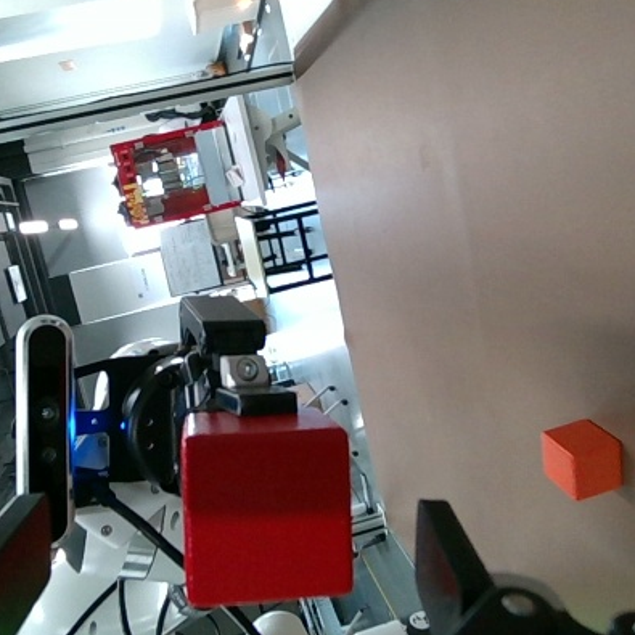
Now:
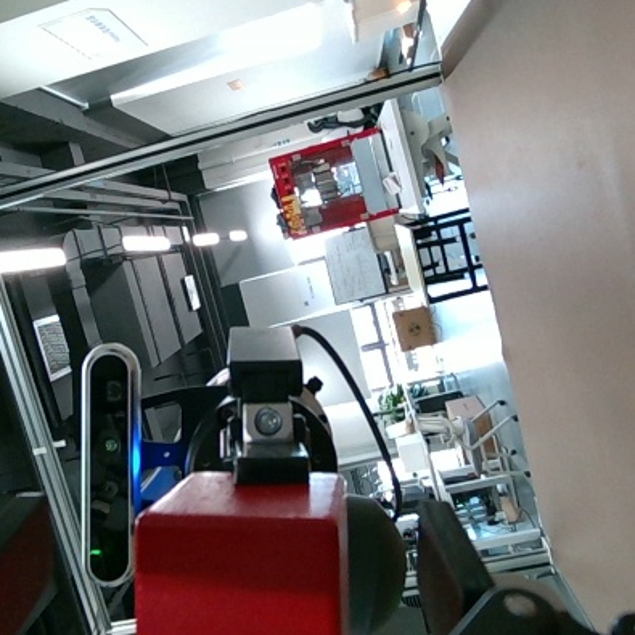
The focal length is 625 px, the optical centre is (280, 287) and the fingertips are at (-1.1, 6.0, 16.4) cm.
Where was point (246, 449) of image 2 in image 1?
[233, 392]
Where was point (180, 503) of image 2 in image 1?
[208, 429]
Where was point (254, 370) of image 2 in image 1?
[225, 328]
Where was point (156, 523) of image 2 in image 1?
[202, 443]
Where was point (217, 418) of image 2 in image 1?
[157, 382]
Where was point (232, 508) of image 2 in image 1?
[251, 430]
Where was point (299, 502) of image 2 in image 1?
[296, 425]
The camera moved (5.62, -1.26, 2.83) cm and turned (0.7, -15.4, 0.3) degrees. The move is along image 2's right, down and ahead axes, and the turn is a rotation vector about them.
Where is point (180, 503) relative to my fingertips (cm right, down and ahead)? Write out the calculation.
Match in image 1: (208, 429)
Lens distortion: small
Without the rotation = (208, 429) rotated by (-0.7, 15.4, -0.3) degrees = (378, 438)
Disparity in x = 378 − 180 = 198 px
Pixels from centre = 378 − 280 = 98 px
Depth = (focal length × move right − pixels from centre × move ahead) ÷ disparity = (625 × 5.62 − 98 × 2.83) ÷ 198 = (3512.5 − 277.34) ÷ 198 = 3235.16 ÷ 198 = 16.3 cm
Right of the camera = (x − centre x) × depth ÷ focal length = (180 − 280) × 16.3 ÷ 625 = -2.6 cm
Down from the camera = (y − centre y) × depth ÷ focal length = (503 − 287) × 16.3 ÷ 625 = 5.6 cm
Offset = (right, down, depth) − fingertips = (-2.6, 5.6, 16.3) − (-1.1, 6.0, 16.4) = (-1.5, -0.4, -0.1) cm
Between the fingers? yes
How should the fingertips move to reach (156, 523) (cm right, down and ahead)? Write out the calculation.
Match in image 1: (202, 443)
Lens distortion: small
Without the rotation = (202, 443) rotated by (-0.7, 15.4, -0.3) degrees = (372, 452)
Disparity in x = 372 − 156 = 216 px
Pixels from centre = 372 − 280 = 92 px
Depth = (focal length × move right − pixels from centre × move ahead) ÷ disparity = (625 × 5.62 − 92 × 2.83) ÷ 216 = (3512.5 − 260.36) ÷ 216 = 3252.14 ÷ 216 = 15.1 cm
Right of the camera = (x − centre x) × depth ÷ focal length = (156 − 280) × 15.1 ÷ 625 = -3.0 cm
Down from the camera = (y − centre y) × depth ÷ focal length = (523 − 287) × 15.1 ÷ 625 = 5.7 cm
Offset = (right, down, depth) − fingertips = (-3.0, 5.7, 15.1) − (-1.1, 6.0, 16.4) = (-1.9, -0.3, -1.3) cm
Between the fingers? yes
